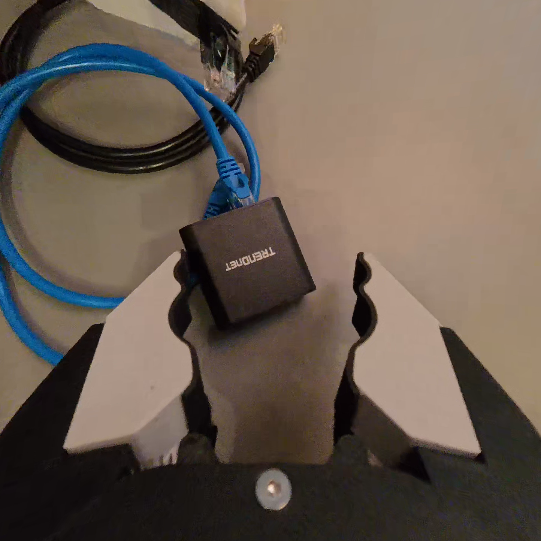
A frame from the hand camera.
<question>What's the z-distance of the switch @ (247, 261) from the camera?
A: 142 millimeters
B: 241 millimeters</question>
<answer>A: 142 millimeters</answer>
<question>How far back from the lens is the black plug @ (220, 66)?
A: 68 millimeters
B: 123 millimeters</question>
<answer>B: 123 millimeters</answer>
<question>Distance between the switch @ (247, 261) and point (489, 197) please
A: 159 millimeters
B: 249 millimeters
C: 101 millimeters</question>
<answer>A: 159 millimeters</answer>
